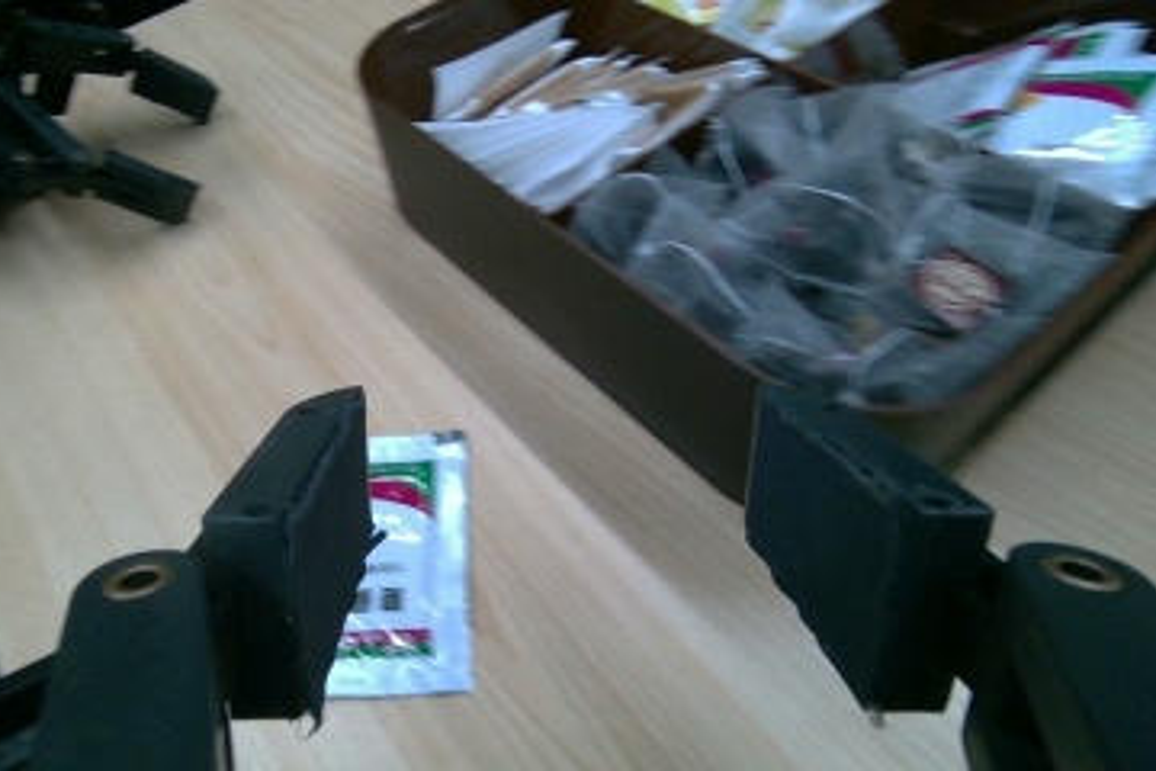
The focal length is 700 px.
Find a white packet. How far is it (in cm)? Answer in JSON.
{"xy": [402, 656], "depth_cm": 19.6}
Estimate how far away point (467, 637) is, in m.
0.20
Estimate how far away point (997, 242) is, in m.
0.19
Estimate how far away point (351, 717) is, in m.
0.19
